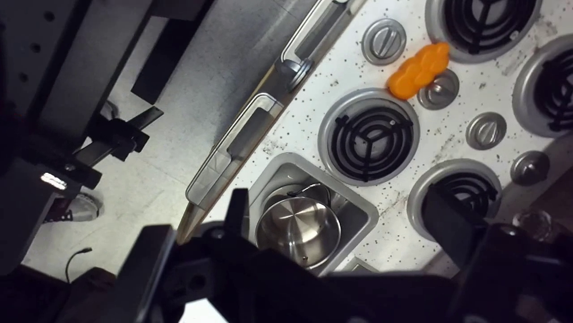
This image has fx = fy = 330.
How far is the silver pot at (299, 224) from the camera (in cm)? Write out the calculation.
Real size ≈ 12.7 cm
Opposite edges: (263, 213), (337, 245)
Size in pixels = √((337 - 263)² + (245 - 213)²) = 81 px
Depth = focal length · real size / size in pixels = 330 · 12.7 / 81 = 51.7 cm
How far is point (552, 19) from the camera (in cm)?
40.8
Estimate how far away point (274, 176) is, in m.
0.474
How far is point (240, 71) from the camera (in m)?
0.981
